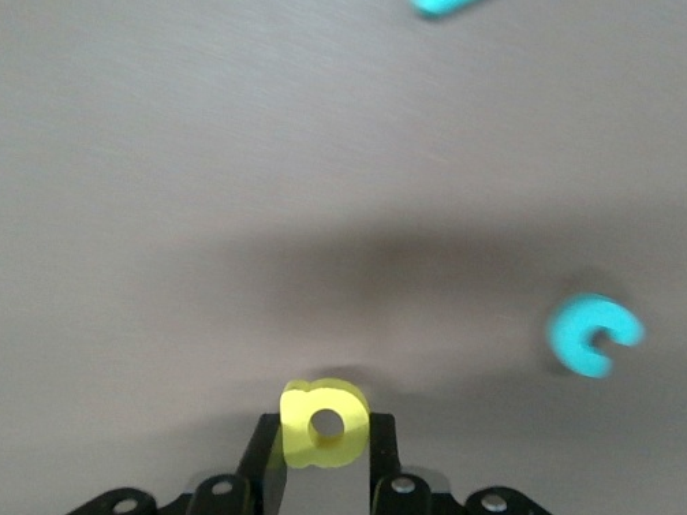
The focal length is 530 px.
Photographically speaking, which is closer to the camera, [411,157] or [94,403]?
[411,157]

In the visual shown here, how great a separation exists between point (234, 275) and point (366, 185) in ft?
0.168

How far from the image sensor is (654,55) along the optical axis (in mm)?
150

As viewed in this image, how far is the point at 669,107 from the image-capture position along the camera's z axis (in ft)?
0.500

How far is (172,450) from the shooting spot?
186 mm

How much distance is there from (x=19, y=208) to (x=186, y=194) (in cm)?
5.5

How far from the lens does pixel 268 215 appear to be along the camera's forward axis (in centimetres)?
16.7

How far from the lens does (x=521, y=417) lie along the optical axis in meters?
0.175

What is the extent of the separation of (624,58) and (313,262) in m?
0.111

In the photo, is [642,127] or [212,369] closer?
[642,127]

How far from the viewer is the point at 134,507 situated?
11.1 cm

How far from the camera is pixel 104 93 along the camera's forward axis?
0.162 m

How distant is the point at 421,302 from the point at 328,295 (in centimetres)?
3.0

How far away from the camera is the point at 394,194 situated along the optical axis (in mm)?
163

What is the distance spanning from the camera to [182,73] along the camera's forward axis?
6.29 inches

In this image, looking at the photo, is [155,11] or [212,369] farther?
[212,369]

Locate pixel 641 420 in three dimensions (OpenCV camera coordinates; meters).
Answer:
(0.099, 0.054, 0.173)

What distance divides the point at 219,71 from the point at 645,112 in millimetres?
128

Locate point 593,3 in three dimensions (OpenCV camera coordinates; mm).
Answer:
(72, -73, 148)

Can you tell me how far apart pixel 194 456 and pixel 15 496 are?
0.068 m

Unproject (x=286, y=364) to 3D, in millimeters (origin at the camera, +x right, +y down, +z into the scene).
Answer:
(-19, 35, 176)
